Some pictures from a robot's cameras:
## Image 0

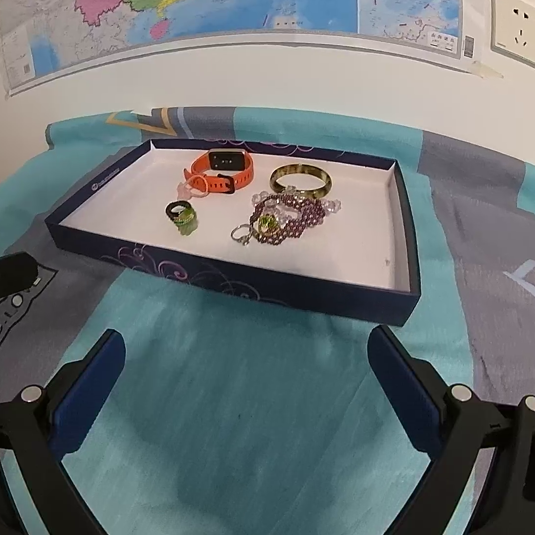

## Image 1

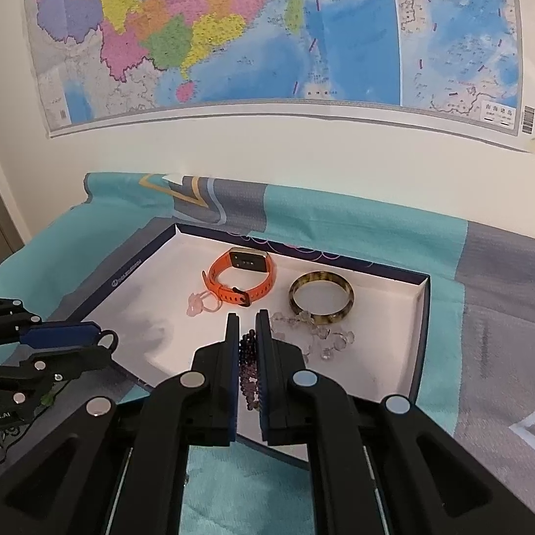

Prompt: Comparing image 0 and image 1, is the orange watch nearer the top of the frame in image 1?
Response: no

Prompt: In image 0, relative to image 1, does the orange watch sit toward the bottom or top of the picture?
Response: top

